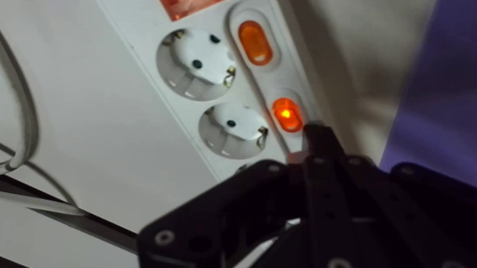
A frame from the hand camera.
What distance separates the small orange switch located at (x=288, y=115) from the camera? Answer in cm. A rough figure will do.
17
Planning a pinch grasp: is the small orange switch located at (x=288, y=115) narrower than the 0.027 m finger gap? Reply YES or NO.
YES
